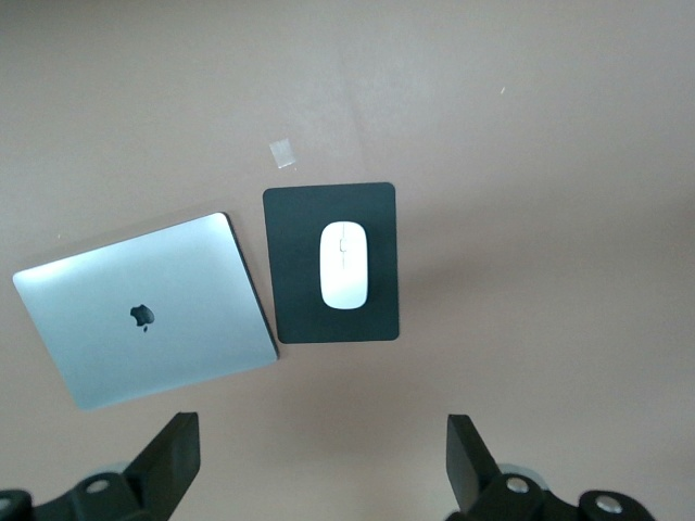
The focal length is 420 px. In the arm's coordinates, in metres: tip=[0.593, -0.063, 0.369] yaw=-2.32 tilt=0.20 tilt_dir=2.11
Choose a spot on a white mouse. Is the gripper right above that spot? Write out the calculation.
White mouse: pixel (343, 238)
Where the gripper would land: (357, 236)
Error right in the picture: about -0.017 m
Error up in the picture: about -0.002 m
Picture right, in the arm's axes = (cos(yaw), sin(yaw)) = (cos(-2.32), sin(-2.32)) = (-0.681, -0.732)
Picture up, in the arm's axes = (-sin(yaw), cos(yaw)) = (0.732, -0.681)
Move = error right * picture right + error up * picture up = -0.017 * (-0.681, -0.732) + (-0.002) * (0.732, -0.681) = (0.010, 0.014) m
New position = tip + move = (0.593, -0.063) + (0.010, 0.014) = (0.603, -0.049) m
Distance to move = sqrt(0.010^2 + 0.014^2) = 0.017 m
Lined up (within 0.02 m)? 0.017 < 0.02, so yes
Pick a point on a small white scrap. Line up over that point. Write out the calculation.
Small white scrap: pixel (280, 149)
Where the gripper would land: (357, 236)
Error right in the picture: about -0.091 m
Error up in the picture: about 0.101 m
Picture right, in the arm's axes = (cos(yaw), sin(yaw)) = (cos(-2.32), sin(-2.32)) = (-0.681, -0.732)
Picture up, in the arm's axes = (-sin(yaw), cos(yaw)) = (0.732, -0.681)
Move = error right * picture right + error up * picture up = -0.091 * (-0.681, -0.732) + 0.101 * (0.732, -0.681) = (0.136, -0.002) m
New position = tip + move = (0.593, -0.063) + (0.136, -0.002) = (0.729, -0.065) m
Distance to move = sqrt(0.136^2 + (-0.002)^2) = 0.136 m
Already lined up (within 0.02 m)? 0.136 >= 0.02, so no
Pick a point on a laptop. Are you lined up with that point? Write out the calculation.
Laptop: pixel (155, 312)
Where the gripper would land: (357, 236)
Error right in the picture: about -0.262 m
Error up in the picture: about -0.096 m
Picture right, in the arm's axes = (cos(yaw), sin(yaw)) = (cos(-2.32), sin(-2.32)) = (-0.681, -0.732)
Picture up, in the arm's axes = (-sin(yaw), cos(yaw)) = (0.732, -0.681)
Move = error right * picture right + error up * picture up = -0.262 * (-0.681, -0.732) + (-0.096) * (0.732, -0.681) = (0.108, 0.257) m
New position = tip + move = (0.593, -0.063) + (0.108, 0.257) = (0.701, 0.194) m
Distance to move = sqrt(0.108^2 + 0.257^2) = 0.279 m
Lined up (within 0.02 m)? 0.279 >= 0.02, so no
